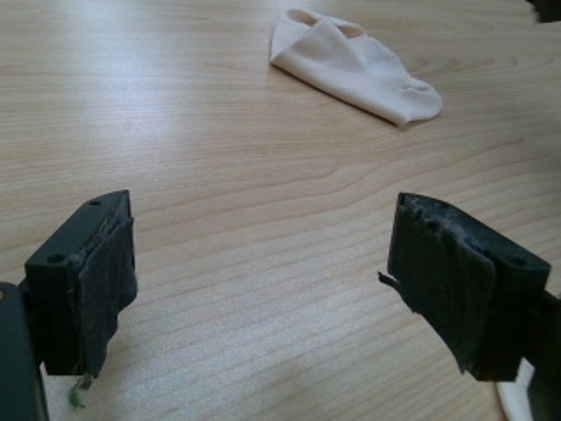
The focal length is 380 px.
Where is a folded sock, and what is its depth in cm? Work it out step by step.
Pixel: (351, 65)
Edge pixels: (275, 26), (440, 108)
Apparent size = √((440 − 275)² + (108 − 26)²) = 184 px
Actual size ≈ 12.2 cm
Depth = focal length × actual size ÷ apparent size = 380 × 12.2 ÷ 184 = 25.2 cm
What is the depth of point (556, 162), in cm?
23.8
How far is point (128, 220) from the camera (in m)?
0.095
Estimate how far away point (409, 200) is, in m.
0.089
